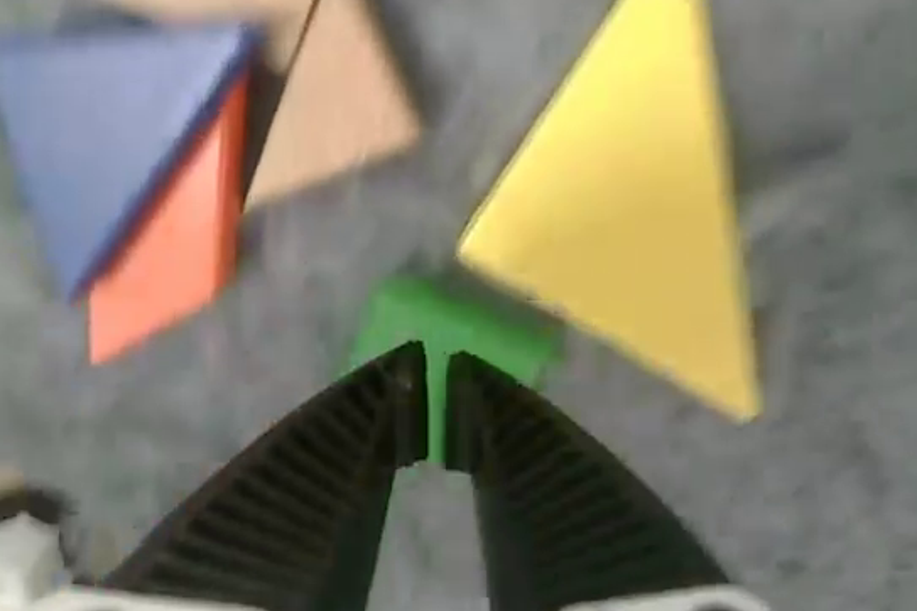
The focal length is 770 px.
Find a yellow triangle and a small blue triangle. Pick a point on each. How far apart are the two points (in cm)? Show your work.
Yellow triangle: at (605, 221), depth ≈ 14.0 cm
Small blue triangle: at (103, 110), depth ≈ 12.3 cm
Difference across the image ≈ 8.5 cm
Depth difference = 14.0 - 12.3 = 1.7 cm
Distance = √(difference across the image² + depth difference²) = √(8.5² + 1.7²) = 8.7 cm
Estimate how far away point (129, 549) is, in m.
0.187
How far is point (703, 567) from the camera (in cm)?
8.2
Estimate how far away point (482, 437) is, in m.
0.105
